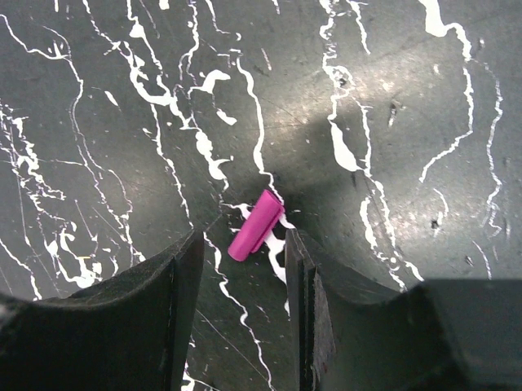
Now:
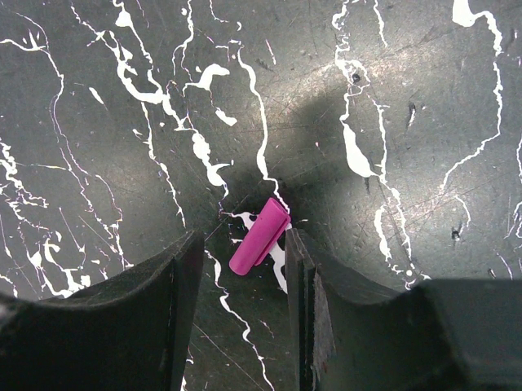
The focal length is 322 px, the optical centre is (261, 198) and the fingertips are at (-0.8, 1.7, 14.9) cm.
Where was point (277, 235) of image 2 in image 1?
[271, 224]
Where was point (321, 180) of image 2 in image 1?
[312, 174]
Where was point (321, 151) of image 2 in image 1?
[312, 148]
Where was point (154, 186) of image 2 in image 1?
[161, 180]
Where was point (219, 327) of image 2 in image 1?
[219, 311]
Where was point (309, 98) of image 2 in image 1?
[300, 100]
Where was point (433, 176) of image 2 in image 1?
[413, 170]
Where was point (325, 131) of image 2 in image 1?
[314, 129]
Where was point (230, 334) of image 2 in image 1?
[229, 318]
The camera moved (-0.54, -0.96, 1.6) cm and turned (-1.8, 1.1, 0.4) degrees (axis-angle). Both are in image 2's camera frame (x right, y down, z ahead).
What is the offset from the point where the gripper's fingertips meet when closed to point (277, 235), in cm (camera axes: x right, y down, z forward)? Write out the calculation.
In image 1: (271, 224)
Lens distortion: small
Corrected for the turn = (271, 224) rotated by (1.8, -1.1, -0.4) degrees = (265, 214)
Disparity in y = 214 - 235 = -21 px
Pixels from centre = 214 - 198 = 16 px
Depth = (focal length × move down - pixels from centre × move ahead) / disparity = (322 × (-0.96) - 16 × 1.6) / (-21) = (-309.12 - 25.6) / (-21) = -334.72 / (-21) = 15.9 cm
Right of the camera = (x - centre x) × depth / focal length = (277 - 261) × 15.9 / 322 = 0.8 cm
Down from the camera = (y - centre y) × depth / focal length = (235 - 198) × 15.9 / 322 = 1.8 cm
From the fingertips = (right, down, depth) - fingertips = (0.8, 1.8, 15.9) - (-0.8, 1.7, 14.9) = (1.6, 0.1, 1.0) cm
Between the fingers? maybe
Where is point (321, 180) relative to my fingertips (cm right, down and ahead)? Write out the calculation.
In image 1: (312, 174)
Lens distortion: small
Corrected for the turn = (312, 174) rotated by (1.8, -1.1, -0.4) degrees = (306, 164)
Disparity in y = 164 - 180 = -16 px
Pixels from centre = 164 - 198 = -34 px
Depth = (focal length × move down - pixels from centre × move ahead) / disparity = (322 × (-0.96) - (-34) × 1.6) / (-16) = (-309.12 - (-54.4)) / (-16) = -254.72 / (-16) = 15.9 cm
Right of the camera = (x - centre x) × depth / focal length = (321 - 261) × 15.9 / 322 = 3.0 cm
Down from the camera = (y - centre y) × depth / focal length = (180 - 198) × 15.9 / 322 = -0.9 cm
From the fingertips = (right, down, depth) - fingertips = (3.0, -0.9, 15.9) - (-0.8, 1.7, 14.9) = (3.8, -2.6, 1.0) cm
Between the fingers? no
